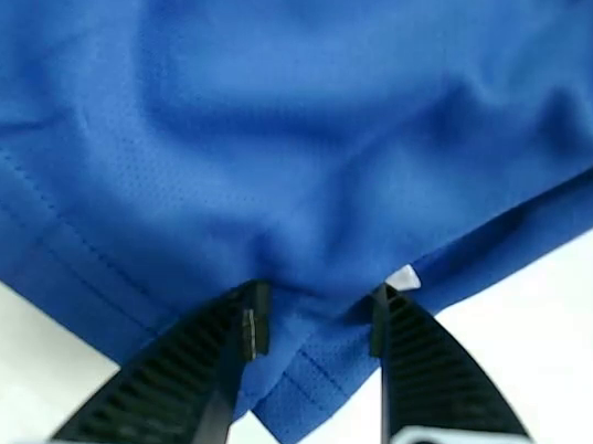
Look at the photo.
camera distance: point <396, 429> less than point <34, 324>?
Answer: yes
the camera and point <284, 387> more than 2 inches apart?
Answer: yes
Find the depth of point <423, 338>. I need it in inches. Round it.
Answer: 4
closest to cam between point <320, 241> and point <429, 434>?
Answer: point <429, 434>
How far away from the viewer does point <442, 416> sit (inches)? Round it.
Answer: 3
